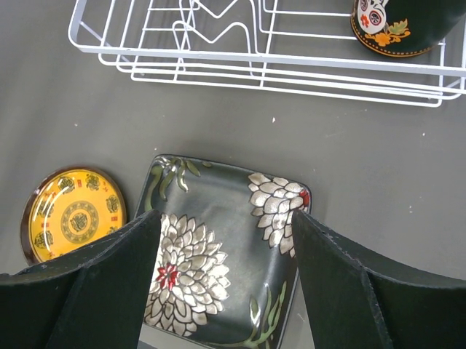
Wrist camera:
[request] Panning which way, right or left, would carry the dark patterned mug out of view before it ever reaches the centre?
[reply] Left.
[request] If the gripper pulled the dark patterned mug sideways toward itself, which way would the dark patterned mug slide, left or right, from the camera's view?
[reply] Left.
[request] Would the yellow plate at (76,206) have to move rightward in the picture to reach its centre?
[reply] Yes.
